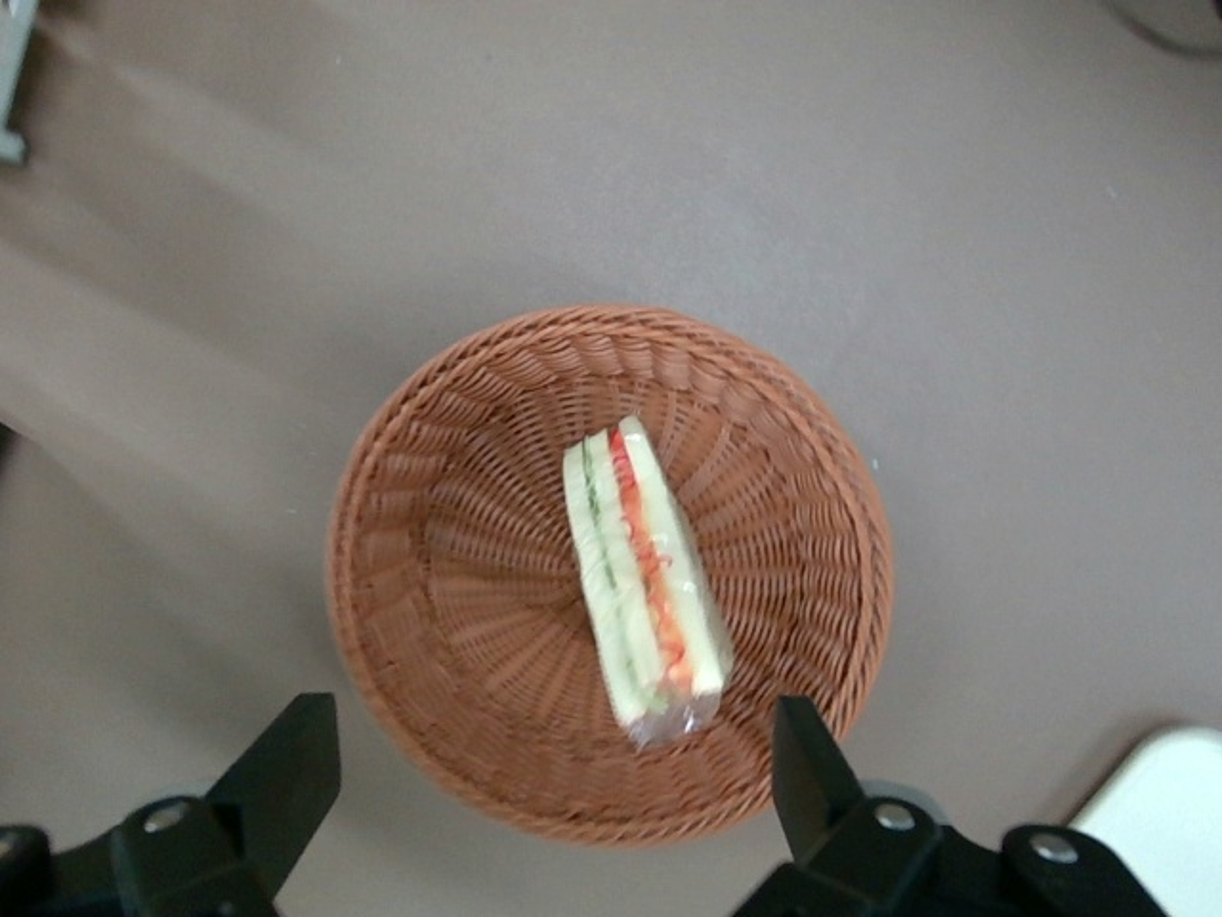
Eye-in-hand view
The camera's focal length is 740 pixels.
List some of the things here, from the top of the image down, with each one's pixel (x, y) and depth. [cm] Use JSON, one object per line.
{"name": "brown wicker basket", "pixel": [457, 608], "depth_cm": 43.4}
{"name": "wrapped sandwich", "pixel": [665, 650], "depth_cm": 31.3}
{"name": "white plastic object", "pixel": [1159, 810], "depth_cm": 43.4}

